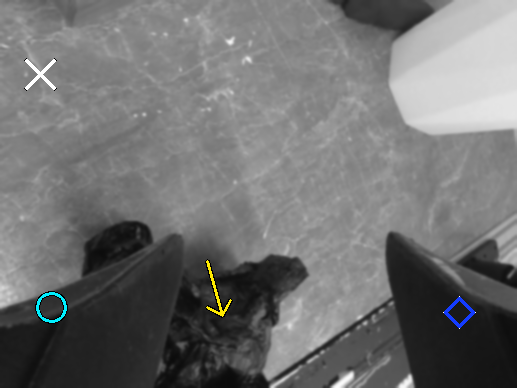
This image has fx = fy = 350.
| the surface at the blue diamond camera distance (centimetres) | 8.0 |
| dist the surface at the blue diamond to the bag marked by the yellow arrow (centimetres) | 17.4 |
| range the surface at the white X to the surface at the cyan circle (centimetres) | 25.7 |
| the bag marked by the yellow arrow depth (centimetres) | 23.1 |
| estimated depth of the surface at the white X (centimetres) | 27.4 |
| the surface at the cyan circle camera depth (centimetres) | 7.8 |
